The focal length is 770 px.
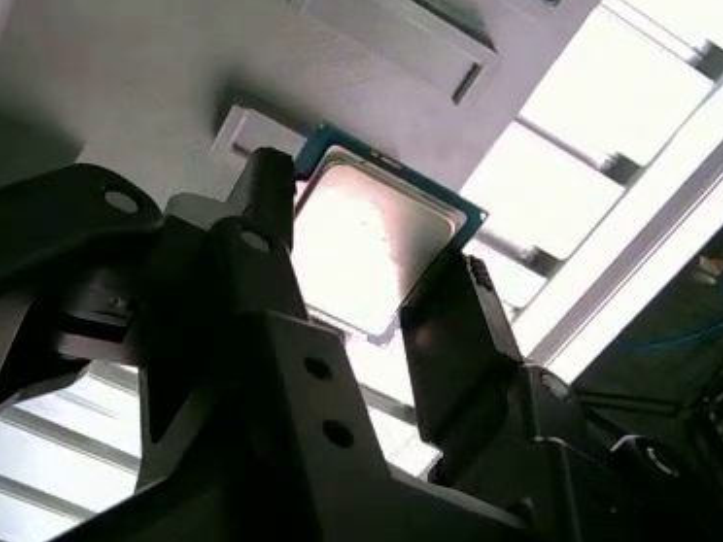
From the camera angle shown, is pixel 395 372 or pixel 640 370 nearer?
pixel 395 372

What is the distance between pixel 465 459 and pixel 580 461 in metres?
0.026

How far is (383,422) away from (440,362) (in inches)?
6.55

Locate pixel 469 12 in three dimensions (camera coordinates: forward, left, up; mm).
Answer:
(217, -30, 71)

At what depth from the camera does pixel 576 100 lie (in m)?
0.240

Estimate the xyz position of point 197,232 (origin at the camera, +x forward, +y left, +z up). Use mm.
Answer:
(117, 25, 6)

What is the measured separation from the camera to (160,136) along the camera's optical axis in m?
0.231

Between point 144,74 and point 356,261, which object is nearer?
point 356,261

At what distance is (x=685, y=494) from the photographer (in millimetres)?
112

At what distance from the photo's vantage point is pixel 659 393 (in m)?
1.428

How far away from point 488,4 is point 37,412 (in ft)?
0.733

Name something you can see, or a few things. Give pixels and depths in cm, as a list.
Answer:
- cpu (370, 234): 14.8 cm

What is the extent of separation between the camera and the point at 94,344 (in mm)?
104

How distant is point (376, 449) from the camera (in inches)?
3.18

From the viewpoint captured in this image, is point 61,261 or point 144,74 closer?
point 61,261

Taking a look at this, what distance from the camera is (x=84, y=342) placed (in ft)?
0.338

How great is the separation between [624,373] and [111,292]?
1406 millimetres

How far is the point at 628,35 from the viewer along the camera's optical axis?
0.755 feet
